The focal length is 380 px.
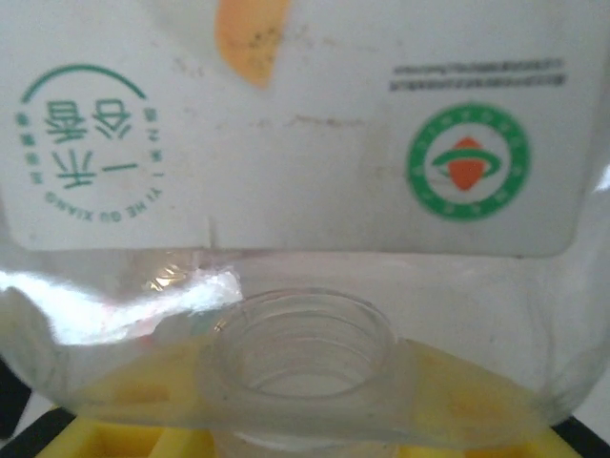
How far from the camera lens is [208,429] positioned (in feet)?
0.193

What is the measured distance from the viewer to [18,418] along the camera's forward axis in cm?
19.0
